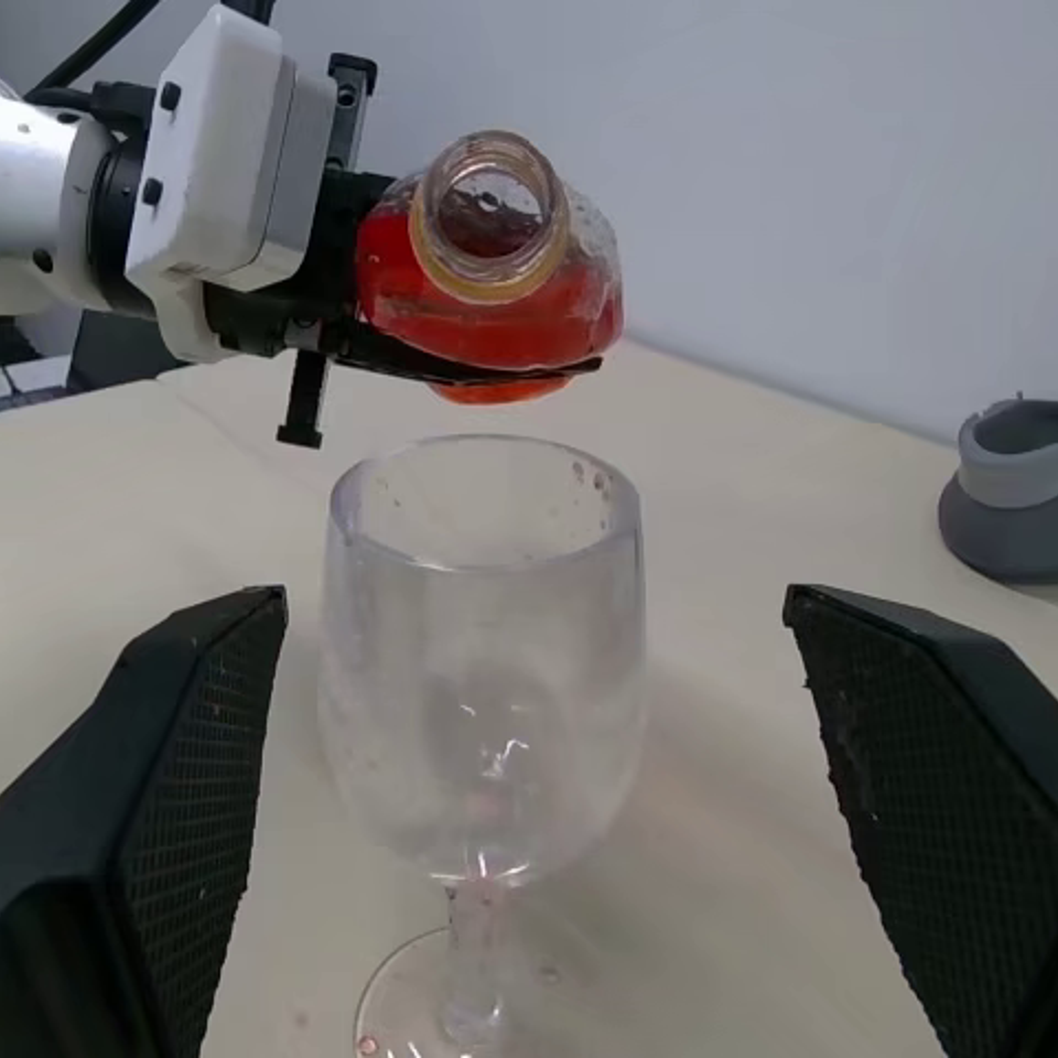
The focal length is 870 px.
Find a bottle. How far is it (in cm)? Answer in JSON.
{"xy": [486, 263], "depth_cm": 17.6}
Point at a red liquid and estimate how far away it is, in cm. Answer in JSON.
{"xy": [563, 325], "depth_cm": 18.7}
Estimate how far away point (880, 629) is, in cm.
8.3
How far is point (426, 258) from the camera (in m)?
0.180
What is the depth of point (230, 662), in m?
0.081
